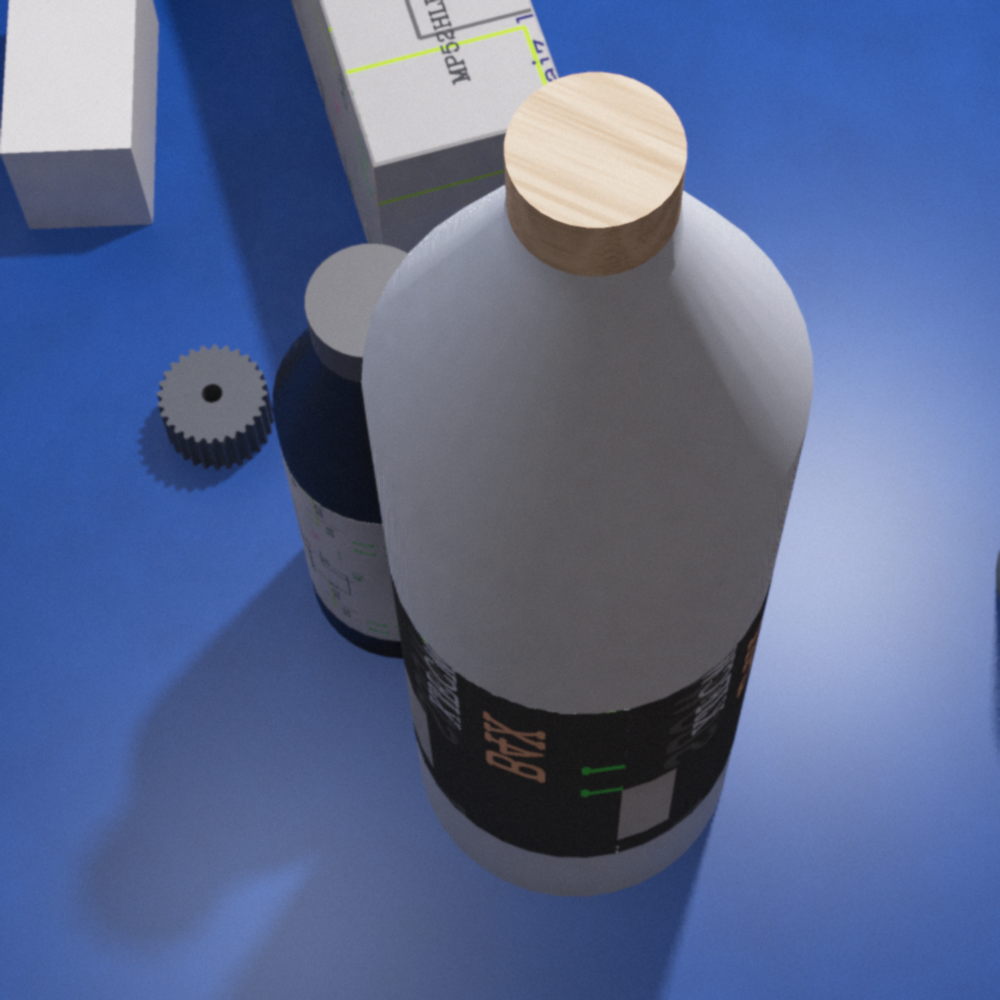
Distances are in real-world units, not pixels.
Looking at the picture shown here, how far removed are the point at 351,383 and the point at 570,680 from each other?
0.104 m

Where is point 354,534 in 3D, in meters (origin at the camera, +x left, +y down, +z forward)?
(0.037, 0.009, 0.601)

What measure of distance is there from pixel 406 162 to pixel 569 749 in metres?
0.194

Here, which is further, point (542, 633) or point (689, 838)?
point (689, 838)

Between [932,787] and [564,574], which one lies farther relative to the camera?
[932,787]

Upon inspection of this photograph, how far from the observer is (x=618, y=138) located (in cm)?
38.6

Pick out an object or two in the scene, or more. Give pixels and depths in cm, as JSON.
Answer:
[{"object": "bottle", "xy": [583, 490], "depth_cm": 42.7}]

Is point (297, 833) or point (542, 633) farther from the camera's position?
point (297, 833)

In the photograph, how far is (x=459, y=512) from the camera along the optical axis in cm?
43.9

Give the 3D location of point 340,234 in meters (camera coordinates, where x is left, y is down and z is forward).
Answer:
(0.050, -0.084, 0.740)

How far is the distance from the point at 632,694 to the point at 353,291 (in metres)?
0.117

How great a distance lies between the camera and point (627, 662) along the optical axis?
48.3 cm

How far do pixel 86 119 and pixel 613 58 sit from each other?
0.572ft

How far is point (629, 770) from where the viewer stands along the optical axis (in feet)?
1.808

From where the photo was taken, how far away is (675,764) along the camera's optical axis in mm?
563

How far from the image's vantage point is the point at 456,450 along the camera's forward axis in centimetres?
43.2

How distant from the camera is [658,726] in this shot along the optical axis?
0.528m

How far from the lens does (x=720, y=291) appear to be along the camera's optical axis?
1.378ft
